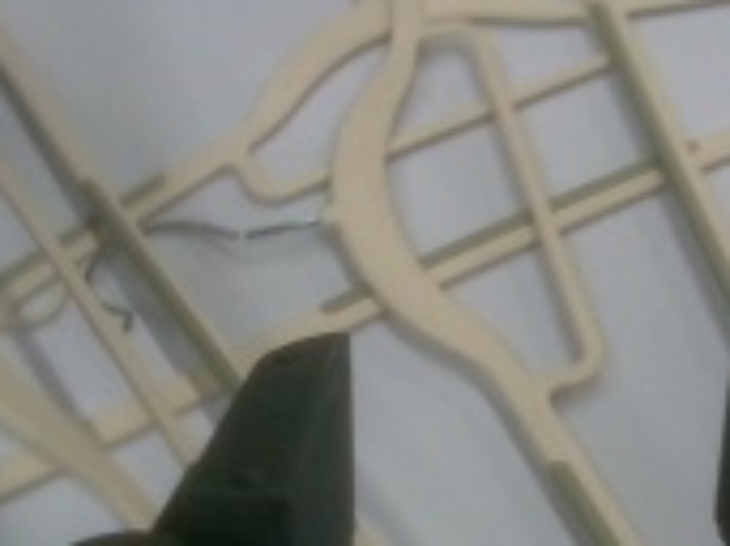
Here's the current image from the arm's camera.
Which one's further back, the spot at (185, 130) or the spot at (586, 394)?
=> the spot at (185, 130)
What's the camera depth reading for the spot at (433, 441) (mm)? No need to be exact.
=> About 280 mm.
Find the distance between the spot at (254, 266) and the camera. Use mm. No need to be exact.
=> 315 mm or so.
Please compare the spot at (245, 108) and the spot at (557, 377) and say which is nearer to the camera.
=> The spot at (557, 377) is the nearer one.
What's the depth to the spot at (493, 40) (mm)? No need to be exact.
=> I'd estimate 367 mm.
In three-dimensional space, how far apart are the spot at (557, 377) and the spot at (254, 266) (mm)? No need to be exact.
=> That's roughly 107 mm.
